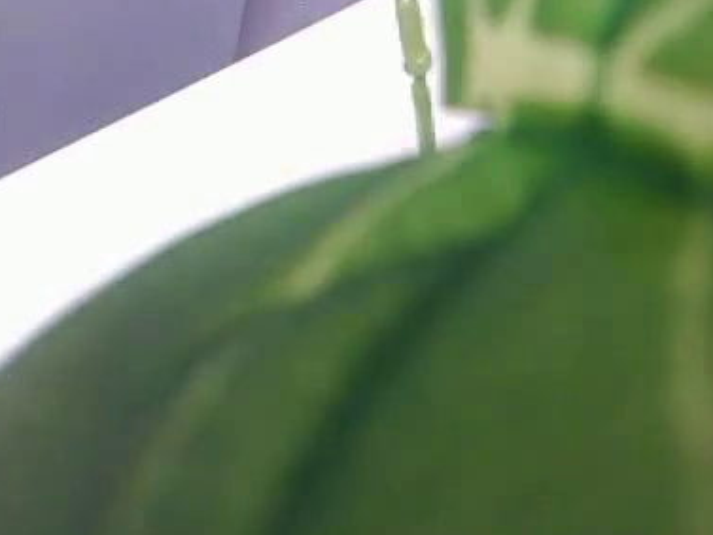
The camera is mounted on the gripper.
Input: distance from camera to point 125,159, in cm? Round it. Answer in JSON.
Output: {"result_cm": 41}
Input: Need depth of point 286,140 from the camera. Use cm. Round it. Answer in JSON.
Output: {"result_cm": 45}
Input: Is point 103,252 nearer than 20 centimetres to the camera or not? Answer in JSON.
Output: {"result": false}
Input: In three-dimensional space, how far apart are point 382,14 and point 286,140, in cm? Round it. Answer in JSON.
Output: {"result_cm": 17}
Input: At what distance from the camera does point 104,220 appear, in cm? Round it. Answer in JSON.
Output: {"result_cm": 38}
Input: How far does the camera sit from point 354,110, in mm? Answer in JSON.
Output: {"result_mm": 484}
